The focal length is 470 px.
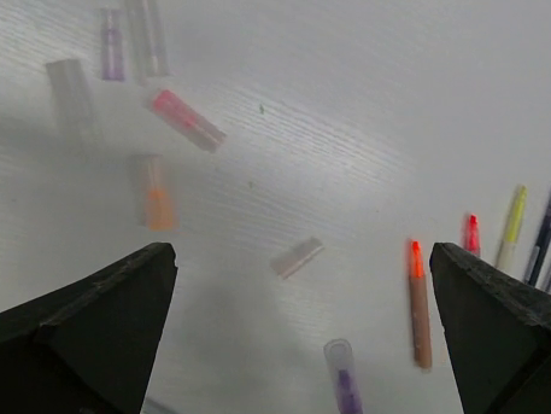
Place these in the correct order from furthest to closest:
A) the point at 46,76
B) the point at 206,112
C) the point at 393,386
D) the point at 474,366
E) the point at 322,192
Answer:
1. the point at 393,386
2. the point at 322,192
3. the point at 206,112
4. the point at 46,76
5. the point at 474,366

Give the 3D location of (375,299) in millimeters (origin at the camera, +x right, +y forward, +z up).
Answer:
(70, 325, -65)

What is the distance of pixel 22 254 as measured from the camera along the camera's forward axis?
0.788ft

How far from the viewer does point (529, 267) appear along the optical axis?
0.37 meters

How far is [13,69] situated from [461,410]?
39.1cm

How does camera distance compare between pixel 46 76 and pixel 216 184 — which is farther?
pixel 216 184

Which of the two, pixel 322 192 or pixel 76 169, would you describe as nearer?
pixel 76 169

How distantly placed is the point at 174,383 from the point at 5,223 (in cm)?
12.7

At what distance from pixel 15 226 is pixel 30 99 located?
0.06m

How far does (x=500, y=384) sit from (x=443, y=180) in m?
0.25

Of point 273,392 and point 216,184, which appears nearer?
point 216,184

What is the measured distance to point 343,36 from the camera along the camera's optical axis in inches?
10.86

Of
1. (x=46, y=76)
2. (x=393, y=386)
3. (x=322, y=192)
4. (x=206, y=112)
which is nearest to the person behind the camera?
(x=46, y=76)

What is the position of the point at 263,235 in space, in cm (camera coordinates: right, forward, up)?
(-0.7, 28.4, -1.7)

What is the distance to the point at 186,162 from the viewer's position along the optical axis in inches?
10.20

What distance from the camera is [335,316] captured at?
31.5 cm

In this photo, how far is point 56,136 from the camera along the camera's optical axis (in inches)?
9.24

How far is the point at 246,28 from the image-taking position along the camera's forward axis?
25.5 centimetres

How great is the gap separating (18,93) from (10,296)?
98 mm

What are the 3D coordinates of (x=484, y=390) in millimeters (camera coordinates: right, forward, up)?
(46, 100, -40)

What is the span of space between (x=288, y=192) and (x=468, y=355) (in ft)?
0.60

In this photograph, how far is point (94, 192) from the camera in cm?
24.6

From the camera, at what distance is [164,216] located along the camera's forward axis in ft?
0.86
